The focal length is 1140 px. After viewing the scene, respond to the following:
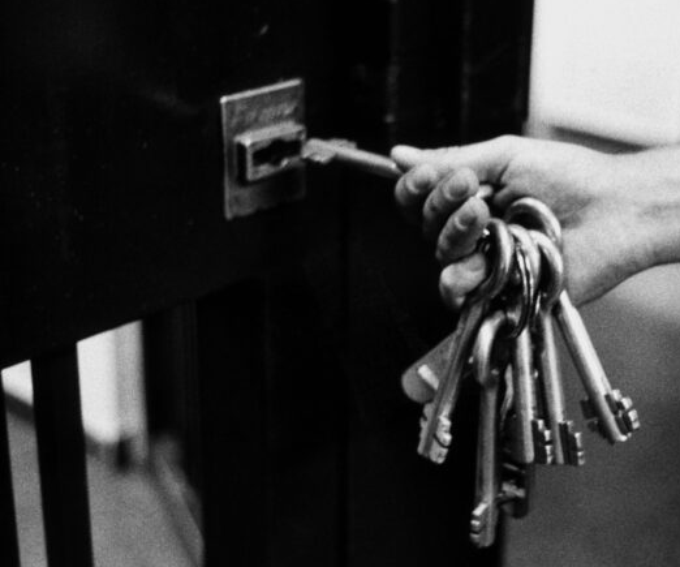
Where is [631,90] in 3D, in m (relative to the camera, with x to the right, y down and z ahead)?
(0.73, -0.48, 2.82)

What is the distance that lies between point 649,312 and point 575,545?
95cm

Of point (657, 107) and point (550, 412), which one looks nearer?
point (550, 412)

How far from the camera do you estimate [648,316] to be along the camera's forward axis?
8.77 ft

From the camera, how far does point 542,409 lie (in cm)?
54

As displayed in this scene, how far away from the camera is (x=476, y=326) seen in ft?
1.76

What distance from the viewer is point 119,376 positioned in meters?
1.90

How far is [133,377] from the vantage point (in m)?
1.92

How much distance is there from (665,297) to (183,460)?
137cm

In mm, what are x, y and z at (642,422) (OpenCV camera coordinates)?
(605, 279, 2264)

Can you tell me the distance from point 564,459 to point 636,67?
8.08 feet

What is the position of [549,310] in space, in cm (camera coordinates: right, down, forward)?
(10, 1, 54)

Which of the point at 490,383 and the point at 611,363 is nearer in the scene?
the point at 490,383

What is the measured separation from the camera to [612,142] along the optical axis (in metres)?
2.93

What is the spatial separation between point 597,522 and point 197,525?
2.25 feet

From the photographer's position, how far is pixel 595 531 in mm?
1921

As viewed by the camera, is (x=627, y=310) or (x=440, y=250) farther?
(x=627, y=310)

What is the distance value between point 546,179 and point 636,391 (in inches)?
70.5

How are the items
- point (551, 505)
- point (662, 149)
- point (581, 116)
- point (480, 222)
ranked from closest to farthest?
point (480, 222), point (662, 149), point (551, 505), point (581, 116)

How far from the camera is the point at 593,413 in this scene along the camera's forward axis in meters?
0.55

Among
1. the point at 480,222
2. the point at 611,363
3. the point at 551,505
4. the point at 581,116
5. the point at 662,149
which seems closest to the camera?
the point at 480,222

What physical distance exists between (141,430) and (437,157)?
1457 mm

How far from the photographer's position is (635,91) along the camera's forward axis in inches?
111
